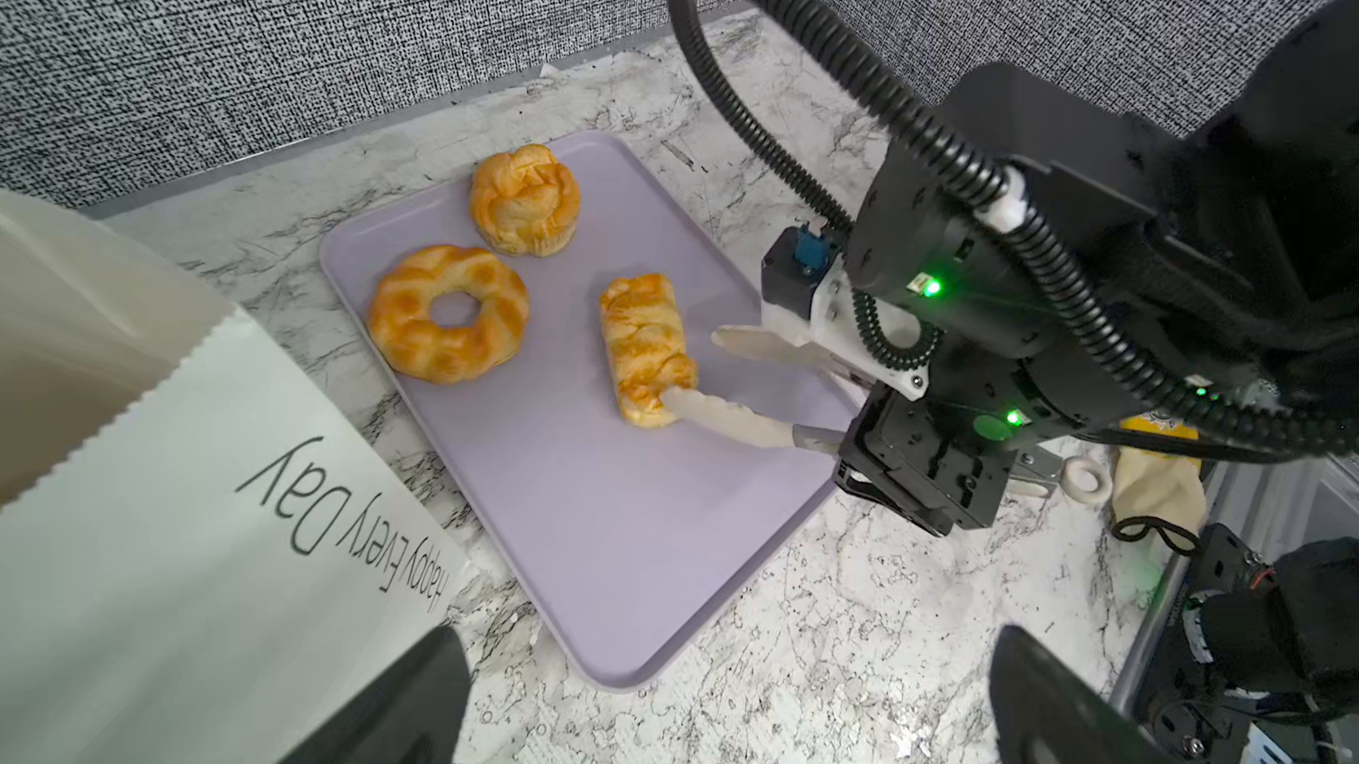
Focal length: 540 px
The glossy orange twisted bread at (447, 355) is roughly 102 mm across.
To grasp the croissant at (643, 324), the gripper must open about 55 mm.
Comparing how far the lilac tray at (637, 521) and the white paper bag at (170, 609) are from the camera, the farther is the lilac tray.
